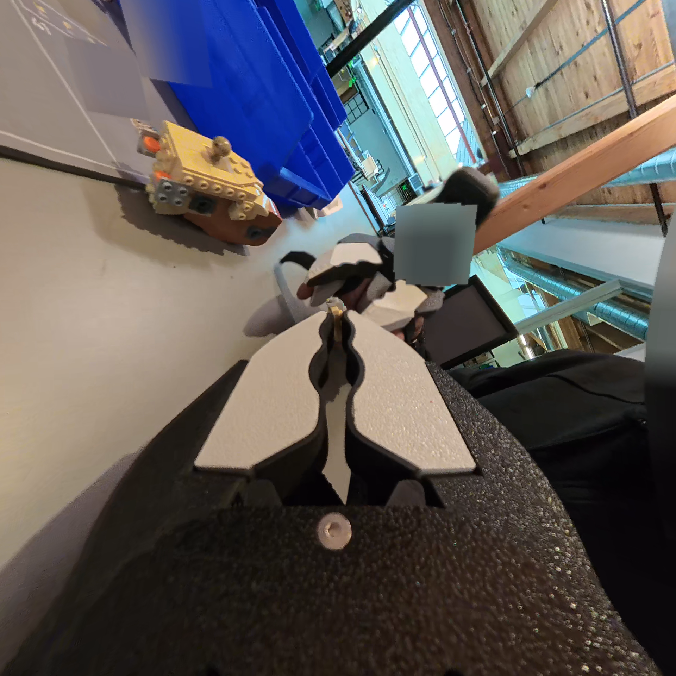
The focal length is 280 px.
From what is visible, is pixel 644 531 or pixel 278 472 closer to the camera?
pixel 278 472

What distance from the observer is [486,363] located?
466.0 centimetres

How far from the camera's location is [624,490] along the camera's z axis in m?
0.215

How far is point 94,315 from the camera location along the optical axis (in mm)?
119

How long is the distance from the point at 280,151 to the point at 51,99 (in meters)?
0.153

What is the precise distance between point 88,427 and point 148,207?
137 mm

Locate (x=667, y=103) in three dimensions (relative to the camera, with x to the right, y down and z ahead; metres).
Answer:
(1.553, -1.107, 1.338)

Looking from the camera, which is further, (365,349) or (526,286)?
(526,286)

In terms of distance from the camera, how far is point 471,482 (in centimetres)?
6.1

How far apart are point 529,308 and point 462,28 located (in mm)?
4376

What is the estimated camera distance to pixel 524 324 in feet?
9.220

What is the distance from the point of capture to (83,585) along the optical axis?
0.150 feet

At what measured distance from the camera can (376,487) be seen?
0.237ft

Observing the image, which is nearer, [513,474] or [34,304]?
[513,474]

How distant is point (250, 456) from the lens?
0.065 m

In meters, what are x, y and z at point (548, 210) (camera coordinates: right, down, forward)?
(1.100, -0.669, 1.482)

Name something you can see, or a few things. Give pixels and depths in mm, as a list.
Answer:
- table (73, 292): 116 mm

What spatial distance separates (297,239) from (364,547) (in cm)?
38.1
